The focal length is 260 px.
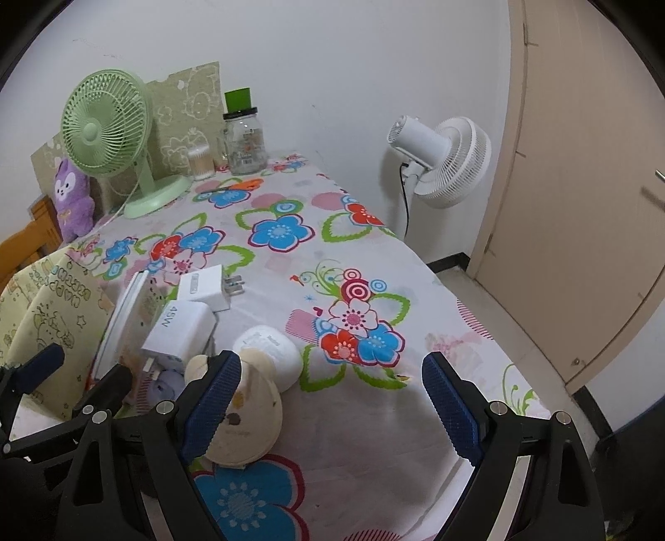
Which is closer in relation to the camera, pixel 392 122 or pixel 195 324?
pixel 195 324

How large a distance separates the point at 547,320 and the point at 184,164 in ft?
4.837

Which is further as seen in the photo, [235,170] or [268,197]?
[235,170]

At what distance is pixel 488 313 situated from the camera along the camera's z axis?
1.098 meters

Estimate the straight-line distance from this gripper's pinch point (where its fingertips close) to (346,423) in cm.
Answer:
5.6

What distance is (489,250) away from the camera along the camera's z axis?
1.085 m

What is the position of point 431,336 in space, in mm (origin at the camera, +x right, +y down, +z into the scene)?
(81, 42, 193)

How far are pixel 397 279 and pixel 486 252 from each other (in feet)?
3.724

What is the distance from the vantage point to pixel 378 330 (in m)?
0.200

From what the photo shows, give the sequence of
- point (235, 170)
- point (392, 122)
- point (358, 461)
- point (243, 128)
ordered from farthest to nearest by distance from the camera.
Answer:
point (392, 122) → point (235, 170) → point (243, 128) → point (358, 461)

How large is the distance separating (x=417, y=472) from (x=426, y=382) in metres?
0.071

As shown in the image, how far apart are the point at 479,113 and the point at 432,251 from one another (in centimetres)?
67.4

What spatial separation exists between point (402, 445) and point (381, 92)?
2.618 feet

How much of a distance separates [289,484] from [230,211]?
0.359 metres

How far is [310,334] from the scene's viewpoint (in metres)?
0.199

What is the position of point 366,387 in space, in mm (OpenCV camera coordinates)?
(25, 70, 165)

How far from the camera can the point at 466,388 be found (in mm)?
80

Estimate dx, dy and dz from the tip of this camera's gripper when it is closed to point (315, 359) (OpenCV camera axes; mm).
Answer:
(-12, 18, 53)

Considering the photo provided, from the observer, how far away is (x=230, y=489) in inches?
4.42

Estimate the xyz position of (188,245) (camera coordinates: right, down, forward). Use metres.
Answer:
(-0.189, -0.052, 0.300)

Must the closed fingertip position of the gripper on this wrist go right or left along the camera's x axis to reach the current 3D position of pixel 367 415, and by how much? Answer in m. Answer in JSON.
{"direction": "right", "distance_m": 0.023}

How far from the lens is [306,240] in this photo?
11.55 inches

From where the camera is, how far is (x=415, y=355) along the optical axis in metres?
0.182

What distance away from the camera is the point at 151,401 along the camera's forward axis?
14.6 centimetres

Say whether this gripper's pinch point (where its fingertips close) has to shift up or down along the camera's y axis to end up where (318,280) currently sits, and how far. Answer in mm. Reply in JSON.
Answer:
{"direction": "up", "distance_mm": 41}

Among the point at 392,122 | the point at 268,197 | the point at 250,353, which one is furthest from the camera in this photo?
the point at 392,122

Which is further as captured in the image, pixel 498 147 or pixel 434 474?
pixel 498 147
